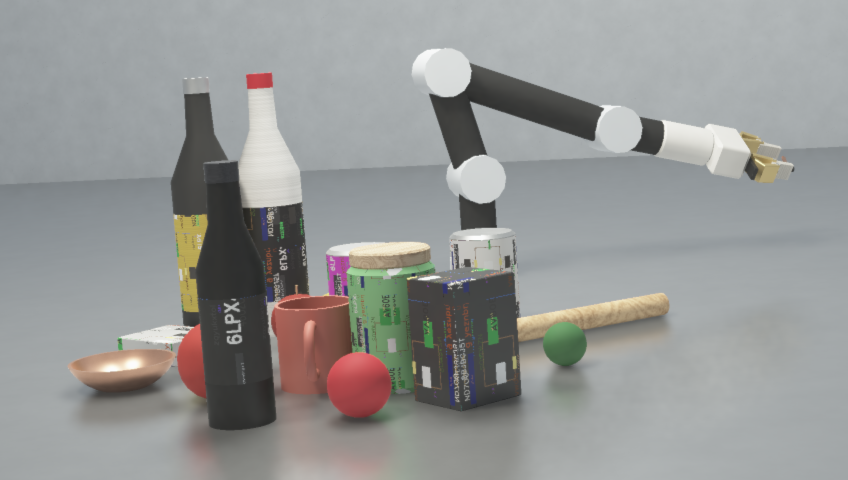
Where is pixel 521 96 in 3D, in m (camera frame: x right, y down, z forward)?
(0.132, -0.194, 1.969)

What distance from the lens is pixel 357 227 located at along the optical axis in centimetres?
268.2

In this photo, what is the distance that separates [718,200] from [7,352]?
1.471 m

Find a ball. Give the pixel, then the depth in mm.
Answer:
(359, 385), 1251 mm

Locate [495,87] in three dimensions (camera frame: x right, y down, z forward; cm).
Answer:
(9.6, -20.4, 195.6)

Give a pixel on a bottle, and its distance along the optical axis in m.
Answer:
[272, 197], 1.662 m

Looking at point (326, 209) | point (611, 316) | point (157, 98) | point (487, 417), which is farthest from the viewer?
point (157, 98)

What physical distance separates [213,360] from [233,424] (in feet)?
0.191

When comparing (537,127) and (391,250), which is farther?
(537,127)

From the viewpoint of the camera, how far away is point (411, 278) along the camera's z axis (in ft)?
4.290

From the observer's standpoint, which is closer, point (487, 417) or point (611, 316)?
point (487, 417)

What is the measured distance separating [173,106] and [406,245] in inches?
114.82

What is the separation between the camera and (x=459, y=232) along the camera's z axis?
163.5cm

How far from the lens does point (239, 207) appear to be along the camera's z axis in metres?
1.263

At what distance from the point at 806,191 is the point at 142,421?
1770 mm

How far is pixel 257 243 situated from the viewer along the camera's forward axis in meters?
1.670

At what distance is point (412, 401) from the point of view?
1.325m

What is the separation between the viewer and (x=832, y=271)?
6.115ft

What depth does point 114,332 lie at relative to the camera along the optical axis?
1.776 m
